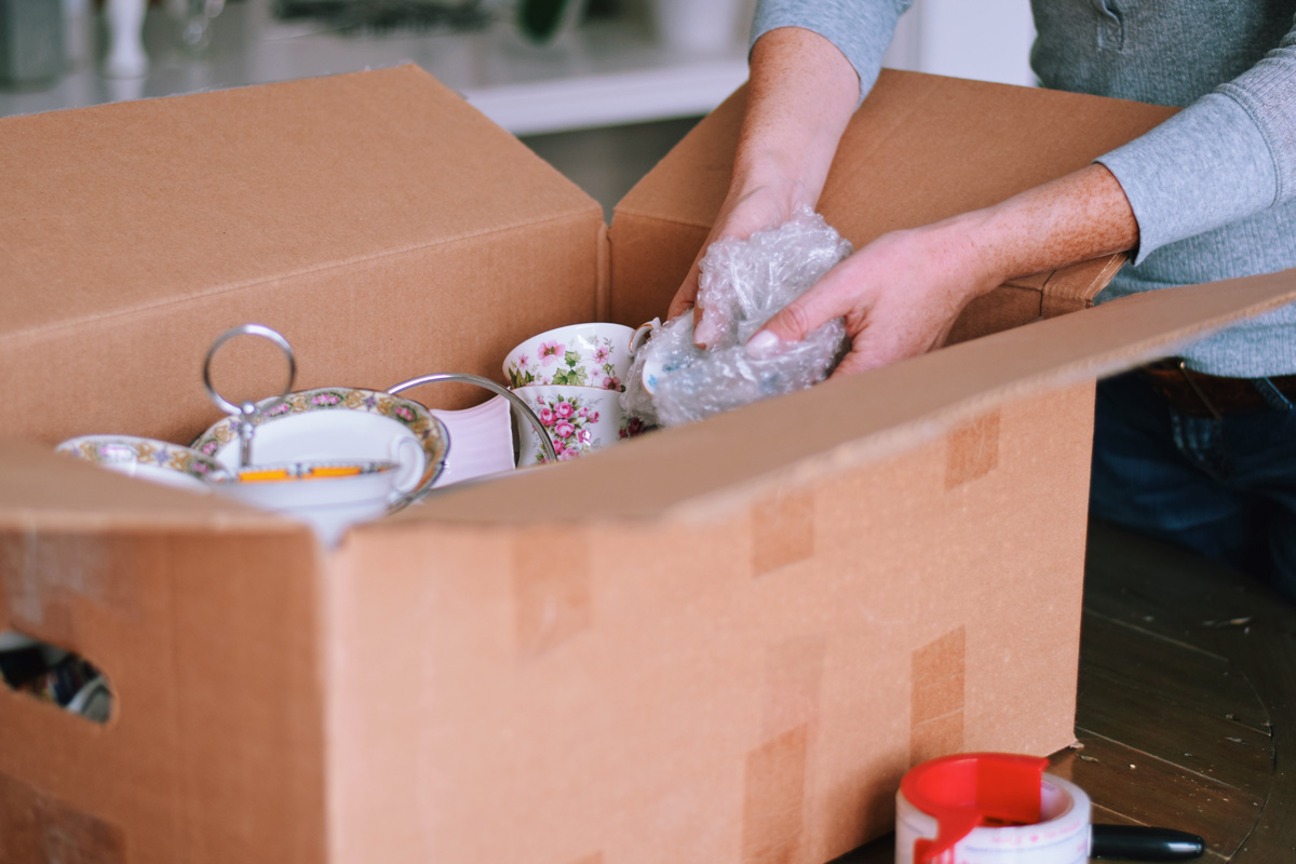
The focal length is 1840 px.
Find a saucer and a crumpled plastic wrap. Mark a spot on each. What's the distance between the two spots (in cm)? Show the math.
Saucer: at (341, 434), depth: about 113.1 cm
Crumpled plastic wrap: at (734, 322), depth: about 113.5 cm
Gap in the image plane: about 25.2 cm
Depth gap = 113.5 - 113.1 = 0.4 cm
Straight-line distance = sqrt(gap in the image plane^2 + depth gap^2) = sqrt(25.2^2 + 0.4^2) = 25.2 cm
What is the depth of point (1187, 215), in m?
1.123
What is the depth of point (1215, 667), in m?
1.215
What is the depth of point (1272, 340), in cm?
133.1
